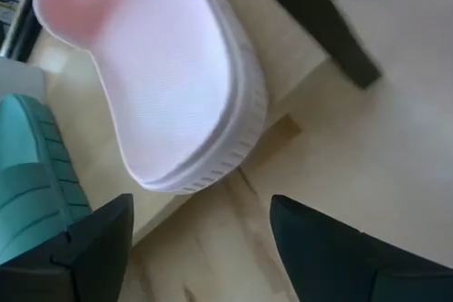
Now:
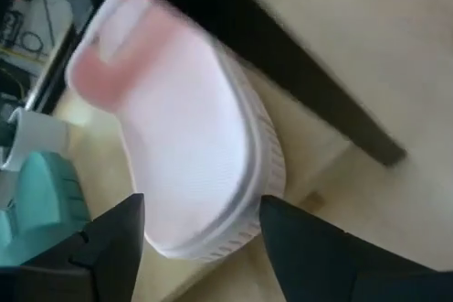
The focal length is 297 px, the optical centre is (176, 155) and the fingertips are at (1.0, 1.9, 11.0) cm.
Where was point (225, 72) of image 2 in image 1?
out of view
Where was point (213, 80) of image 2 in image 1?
[194, 5]
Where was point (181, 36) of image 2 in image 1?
out of view
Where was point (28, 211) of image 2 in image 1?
[7, 156]
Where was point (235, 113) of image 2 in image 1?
[217, 39]
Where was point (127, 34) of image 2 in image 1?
out of view
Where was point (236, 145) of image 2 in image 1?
[219, 75]
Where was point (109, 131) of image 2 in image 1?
[86, 75]
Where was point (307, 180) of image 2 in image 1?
[281, 100]
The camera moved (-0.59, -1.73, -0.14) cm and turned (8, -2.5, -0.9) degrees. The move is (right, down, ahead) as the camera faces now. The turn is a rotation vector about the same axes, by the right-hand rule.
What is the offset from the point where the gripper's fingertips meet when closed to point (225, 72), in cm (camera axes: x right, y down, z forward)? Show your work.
Match in image 1: out of view, so can't triangulate
Depth by eye ≈ 14.0 cm
Right of the camera = (x - centre x) × depth / focal length = (225 - 176) × 14.0 / 297 = 2.3 cm
Down from the camera = (y - centre y) × depth / focal length = (72 - 155) × 14.0 / 297 = -3.9 cm
Offset = (right, down, depth) - fingertips = (2.3, -3.9, 14.0) - (1.0, 1.9, 11.0) = (1.3, -5.8, 3.0) cm
Is that point where the fingertips would close? no
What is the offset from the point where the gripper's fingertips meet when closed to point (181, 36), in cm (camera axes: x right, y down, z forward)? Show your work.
Match in image 1: out of view, so can't triangulate
Depth by eye ≈ 17.0 cm
Right of the camera = (x - centre x) × depth / focal length = (181 - 176) × 17.0 / 297 = 0.3 cm
Down from the camera = (y - centre y) × depth / focal length = (36 - 155) × 17.0 / 297 = -6.8 cm
Offset = (right, down, depth) - fingertips = (0.3, -6.8, 17.0) - (1.0, 1.9, 11.0) = (-0.7, -8.7, 6.0) cm
Is that point where the fingertips would close? no
